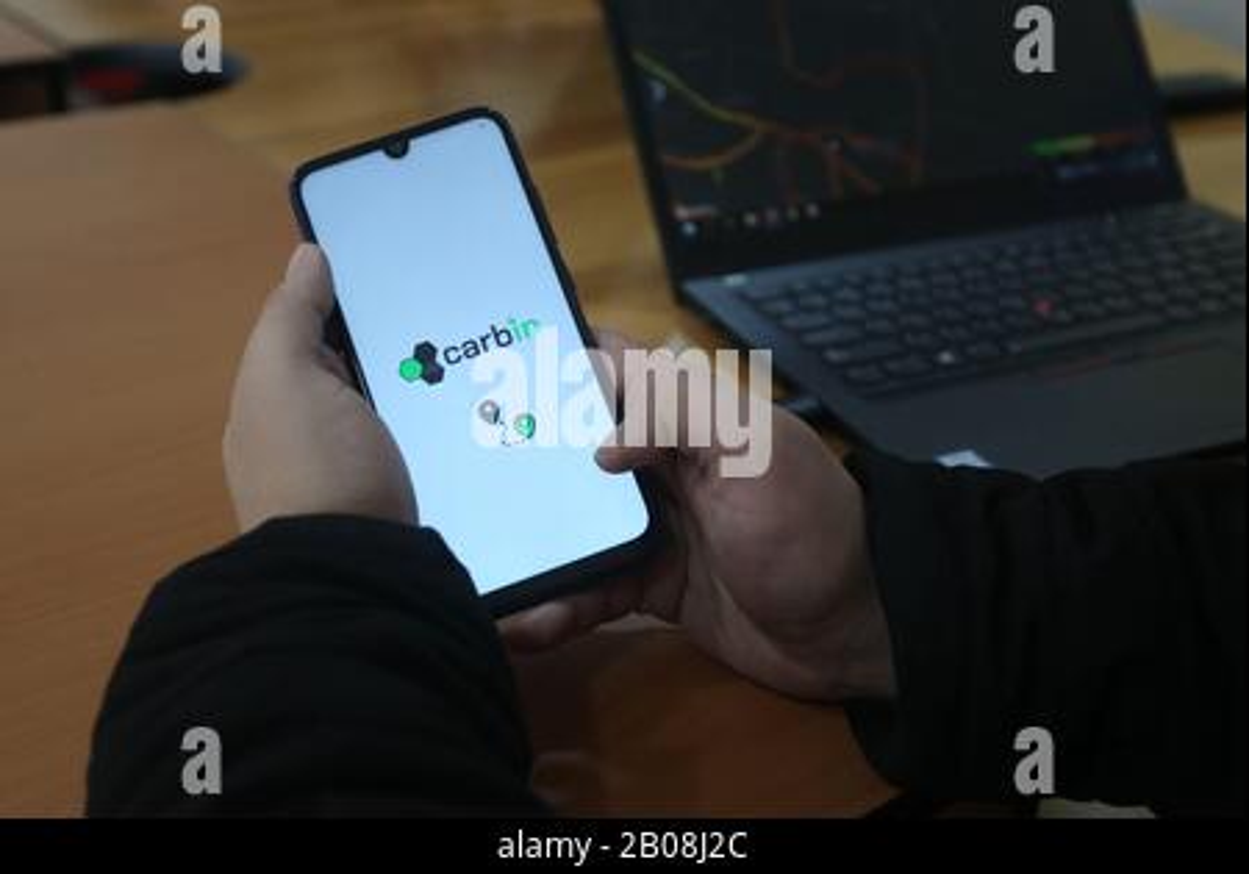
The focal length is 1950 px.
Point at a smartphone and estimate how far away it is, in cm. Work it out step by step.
Location: (464, 331)
Opposite edges: (387, 137), (564, 592)
Size in the image = √((564 - 387)² + (592 - 137)²) = 488 px
Physical size ≈ 15.4 cm
Distance from the camera = focal length · physical size / size in the image = 1950 · 15.4 / 488 = 61.5 cm
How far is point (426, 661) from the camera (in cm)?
51.9
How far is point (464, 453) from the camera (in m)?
0.611
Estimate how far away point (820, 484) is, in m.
0.601
